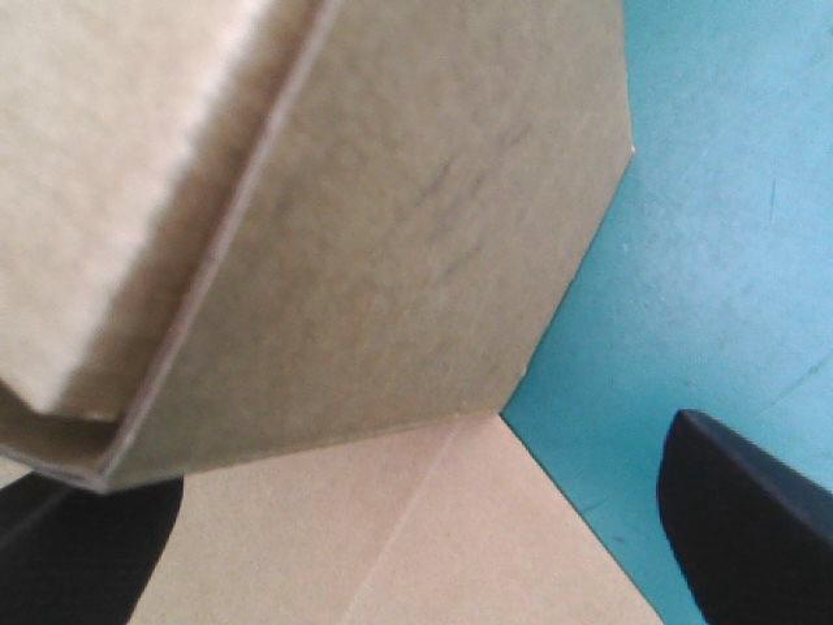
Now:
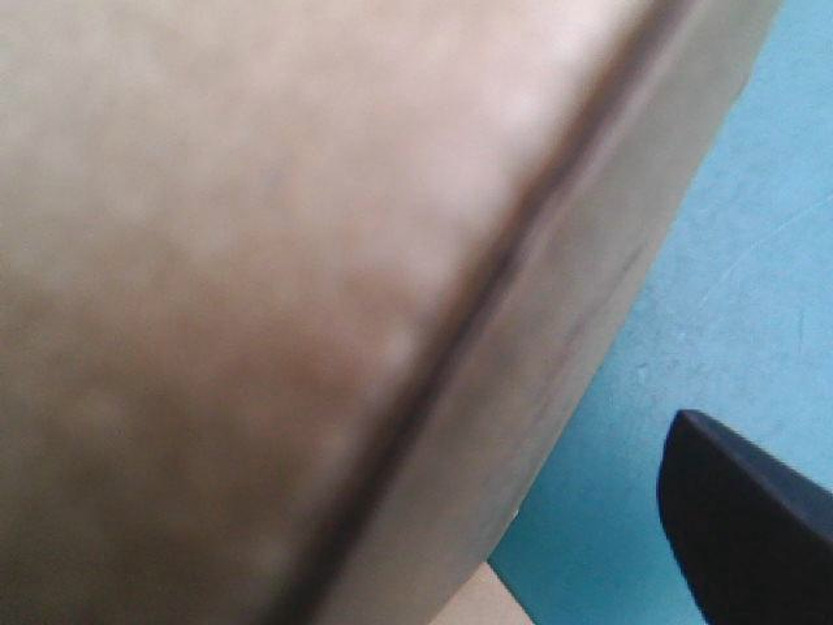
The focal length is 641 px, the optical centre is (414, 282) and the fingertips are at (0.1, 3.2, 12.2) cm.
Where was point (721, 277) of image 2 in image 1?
[700, 155]
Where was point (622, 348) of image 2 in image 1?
[609, 224]
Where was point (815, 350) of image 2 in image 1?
[785, 219]
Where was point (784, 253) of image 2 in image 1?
[759, 129]
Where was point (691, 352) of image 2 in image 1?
[670, 226]
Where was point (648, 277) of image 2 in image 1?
[634, 159]
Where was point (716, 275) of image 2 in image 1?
[695, 153]
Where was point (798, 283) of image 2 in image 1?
[771, 156]
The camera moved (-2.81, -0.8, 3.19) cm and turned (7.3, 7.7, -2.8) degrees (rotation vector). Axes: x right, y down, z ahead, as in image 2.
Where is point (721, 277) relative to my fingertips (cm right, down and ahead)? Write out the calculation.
In image 1: (700, 155)
Lens distortion: small
With the camera's turn undone = (700, 155) rotated by (-7.3, -7.7, 2.8) degrees = (602, 253)
Shift in x = 602 - 721 = -119 px
Pixels from centre = 602 - 414 = 188 px
Depth = (focal length * move right - pixels from centre * move ahead) / shift = (641 * (-2.81) - 188 * 3.19) / (-119) = (-1801.21 - 599.72) / (-119) = -2400.93 / (-119) = 20.2 cm
Right of the camera = (x - centre x) * depth / focal length = (721 - 414) * 20.2 / 641 = 9.7 cm
Down from the camera = (y - centre y) * depth / focal length = (277 - 282) * 20.2 / 641 = -0.2 cm
From the fingertips = (right, down, depth) - fingertips = (9.7, -0.2, 20.2) - (0.1, 3.2, 12.2) = (9.6, -3.4, 8.0) cm
Would the fingertips close on that exact spot? no
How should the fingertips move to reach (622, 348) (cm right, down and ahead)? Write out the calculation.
In image 1: (609, 224)
Lens distortion: small
With the camera's turn undone = (609, 224) rotated by (-7.3, -7.7, 2.8) degrees = (518, 314)
Shift in x = 518 - 622 = -104 px
Pixels from centre = 518 - 414 = 104 px
Depth = (focal length * move right - pixels from centre * move ahead) / shift = (641 * (-2.81) - 104 * 3.19) / (-104) = (-1801.21 - 331.76) / (-104) = -2132.97 / (-104) = 20.5 cm
Right of the camera = (x - centre x) * depth / focal length = (622 - 414) * 20.5 / 641 = 6.7 cm
Down from the camera = (y - centre y) * depth / focal length = (348 - 282) * 20.5 / 641 = 2.1 cm
From the fingertips = (right, down, depth) - fingertips = (6.7, 2.1, 20.5) - (0.1, 3.2, 12.2) = (6.6, -1.1, 8.3) cm
Would the fingertips close on that exact spot? no
